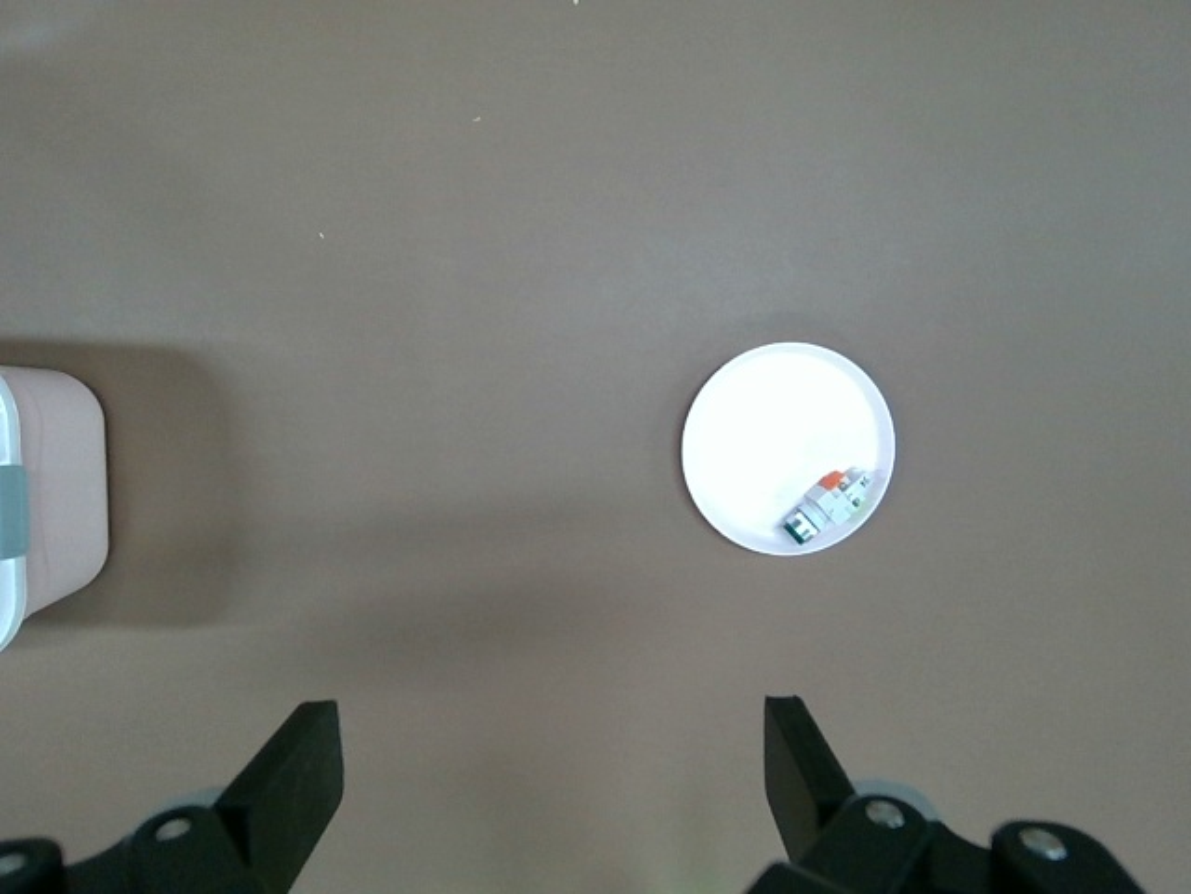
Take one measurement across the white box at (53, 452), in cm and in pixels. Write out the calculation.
Physical size ≈ 18.8 cm
Opposite edges: (53, 371), (53, 602)
Size in the image = 602 − 371 = 231 px
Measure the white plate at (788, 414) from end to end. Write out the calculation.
Physical size ≈ 18.5 cm
Opposite edges: (682, 448), (894, 448)
Size in the image = 894 − 682 = 212 px
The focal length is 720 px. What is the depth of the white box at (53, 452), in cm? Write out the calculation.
Depth = focal length × physical size / size in the image = 720 × 18.8 / 231 = 58.6 cm
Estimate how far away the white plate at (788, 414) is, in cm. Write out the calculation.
Depth = focal length × physical size / size in the image = 720 × 18.5 / 212 = 62.8 cm
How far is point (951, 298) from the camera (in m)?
0.63
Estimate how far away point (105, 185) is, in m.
0.62
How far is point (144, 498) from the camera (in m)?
0.65
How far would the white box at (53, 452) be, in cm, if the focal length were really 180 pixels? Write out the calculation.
Depth = focal length × physical size / size in the image = 180 × 18.8 / 231 = 14.6 cm
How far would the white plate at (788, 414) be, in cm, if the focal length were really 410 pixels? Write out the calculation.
Depth = focal length × physical size / size in the image = 410 × 18.5 / 212 = 35.8 cm
